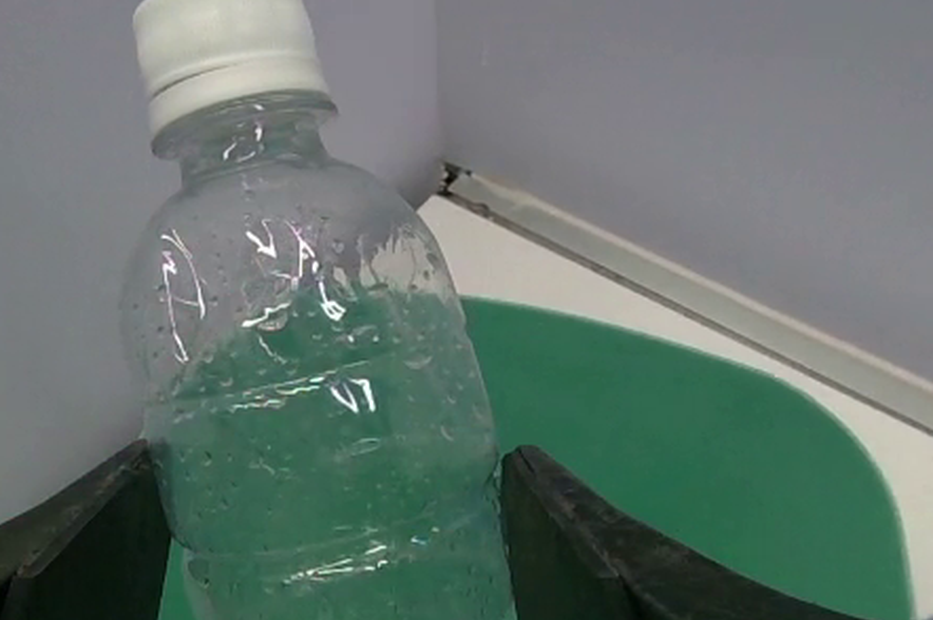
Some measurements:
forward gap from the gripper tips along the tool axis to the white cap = 4 cm.
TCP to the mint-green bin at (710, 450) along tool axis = 6 cm.
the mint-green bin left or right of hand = Right.
